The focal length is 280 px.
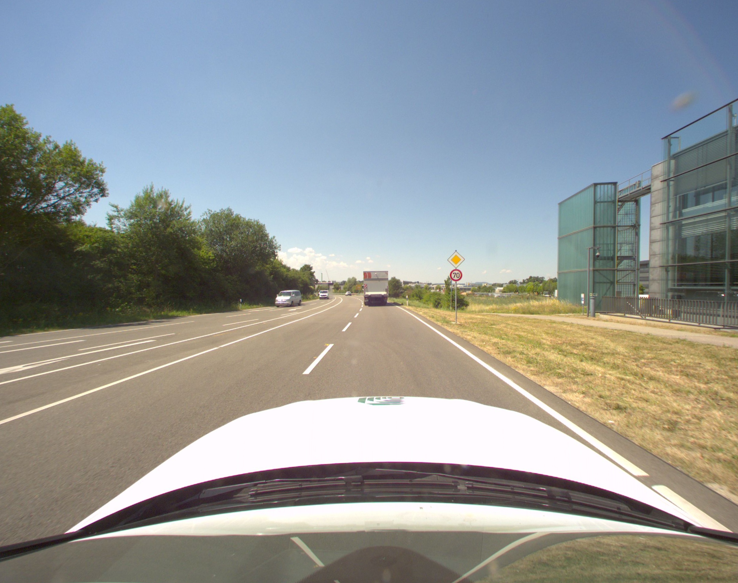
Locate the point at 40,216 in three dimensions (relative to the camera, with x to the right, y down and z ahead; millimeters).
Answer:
(-18665, -4219, 16727)

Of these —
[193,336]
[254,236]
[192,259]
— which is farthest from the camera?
[254,236]

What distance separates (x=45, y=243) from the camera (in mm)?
19320

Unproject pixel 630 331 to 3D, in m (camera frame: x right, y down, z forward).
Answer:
(8.87, 1.35, 9.42)

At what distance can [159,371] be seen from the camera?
5801 millimetres

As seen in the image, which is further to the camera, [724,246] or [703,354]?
[724,246]

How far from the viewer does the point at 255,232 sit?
36.6m

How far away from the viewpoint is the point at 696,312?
13.3 meters

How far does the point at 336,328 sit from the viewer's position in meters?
11.7

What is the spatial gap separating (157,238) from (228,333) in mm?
18046

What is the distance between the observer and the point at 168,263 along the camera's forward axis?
26.9 metres

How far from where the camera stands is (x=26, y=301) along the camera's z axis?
59.1ft

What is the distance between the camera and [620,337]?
844cm

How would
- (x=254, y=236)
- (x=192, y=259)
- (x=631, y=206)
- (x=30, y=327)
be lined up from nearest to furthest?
(x=30, y=327), (x=631, y=206), (x=192, y=259), (x=254, y=236)

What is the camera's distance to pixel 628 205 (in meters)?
21.9

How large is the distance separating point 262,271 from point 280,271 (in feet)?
21.3

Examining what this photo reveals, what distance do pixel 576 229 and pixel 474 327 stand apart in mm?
20820

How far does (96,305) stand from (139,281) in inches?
201

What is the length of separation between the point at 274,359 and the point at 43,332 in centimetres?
1492

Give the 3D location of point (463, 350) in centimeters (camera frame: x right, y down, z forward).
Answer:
(230, 142, 689)

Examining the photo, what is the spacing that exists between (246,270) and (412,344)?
113 feet

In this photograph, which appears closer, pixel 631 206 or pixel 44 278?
pixel 44 278

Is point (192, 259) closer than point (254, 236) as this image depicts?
Yes
